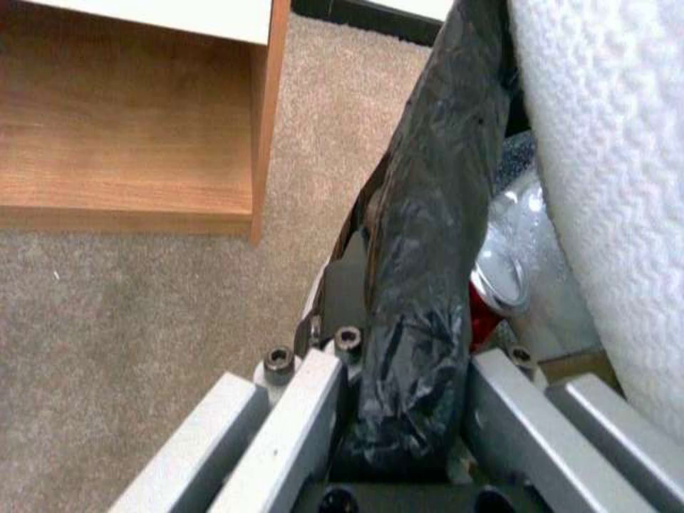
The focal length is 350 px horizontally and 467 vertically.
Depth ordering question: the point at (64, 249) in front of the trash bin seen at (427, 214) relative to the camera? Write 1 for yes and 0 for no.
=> 0
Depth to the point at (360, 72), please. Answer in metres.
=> The point at (360, 72) sits about 0.713 m away.
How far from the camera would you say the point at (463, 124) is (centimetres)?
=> The point at (463, 124) sits about 9.2 cm away.
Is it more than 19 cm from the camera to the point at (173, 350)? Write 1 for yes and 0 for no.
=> 1
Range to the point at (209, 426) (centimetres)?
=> Roughly 7.2 cm.
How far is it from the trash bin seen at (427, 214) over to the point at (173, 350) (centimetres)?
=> They're about 47.1 cm apart.
